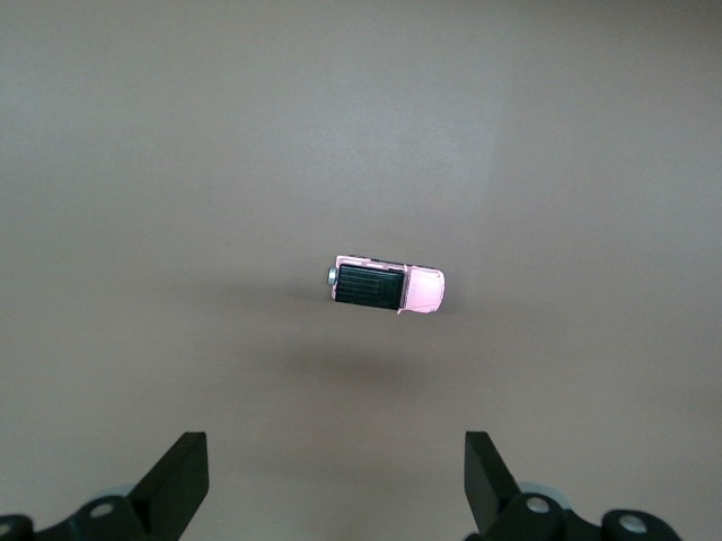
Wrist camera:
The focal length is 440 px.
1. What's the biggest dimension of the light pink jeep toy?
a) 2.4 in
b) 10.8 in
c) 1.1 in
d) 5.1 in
d
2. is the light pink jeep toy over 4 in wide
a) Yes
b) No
b
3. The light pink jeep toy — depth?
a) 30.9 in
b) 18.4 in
b
